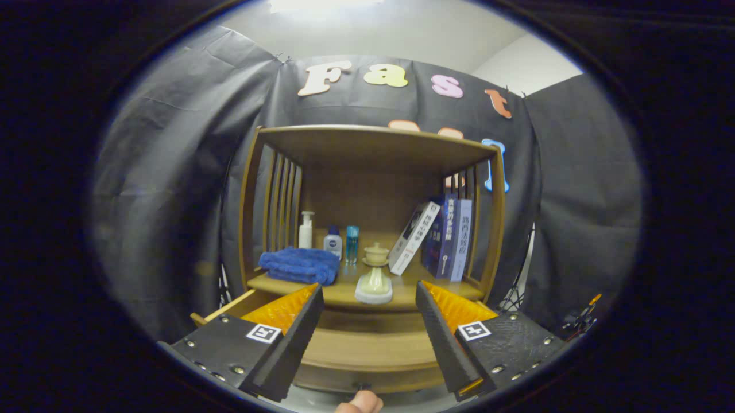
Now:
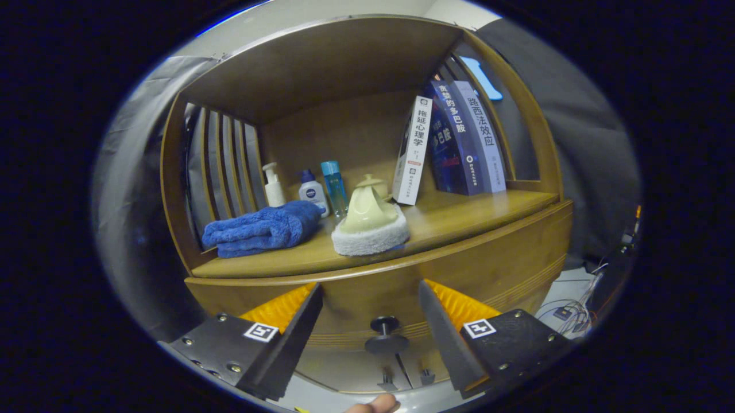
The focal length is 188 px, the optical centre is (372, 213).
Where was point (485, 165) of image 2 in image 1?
[453, 264]
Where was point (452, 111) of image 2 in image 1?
[448, 223]
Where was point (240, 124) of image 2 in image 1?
[294, 166]
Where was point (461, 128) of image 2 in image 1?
[449, 237]
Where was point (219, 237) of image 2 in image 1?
[276, 267]
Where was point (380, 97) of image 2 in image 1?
[407, 179]
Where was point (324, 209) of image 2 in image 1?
[338, 256]
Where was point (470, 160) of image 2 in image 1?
[445, 258]
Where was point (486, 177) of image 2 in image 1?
[450, 271]
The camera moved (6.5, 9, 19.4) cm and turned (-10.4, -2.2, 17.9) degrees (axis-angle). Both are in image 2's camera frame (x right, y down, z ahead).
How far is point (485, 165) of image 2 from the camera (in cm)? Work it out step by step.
Match in image 1: (453, 264)
Lens distortion: too large to triangulate
Estimated depth ≈ 27.4 cm
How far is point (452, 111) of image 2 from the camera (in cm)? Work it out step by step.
Match in image 1: (448, 223)
Lens distortion: too large to triangulate
Estimated depth ≈ 27.3 cm
